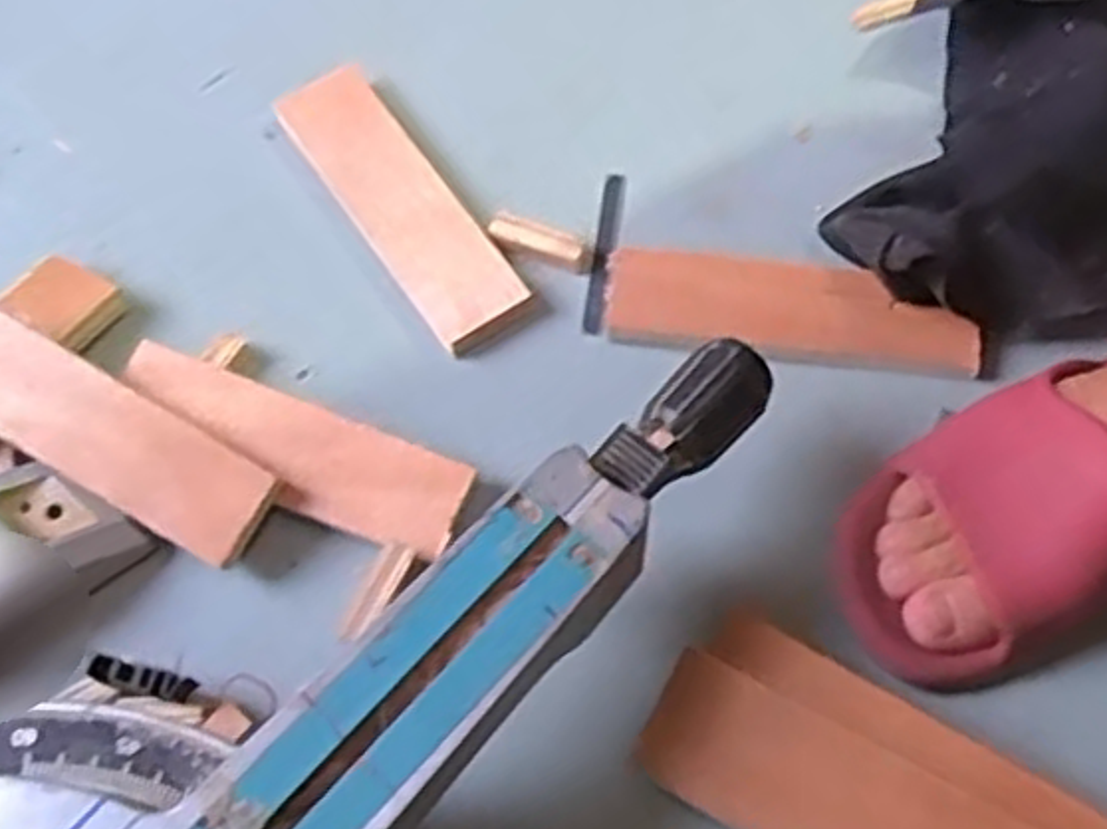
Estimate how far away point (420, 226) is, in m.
0.63
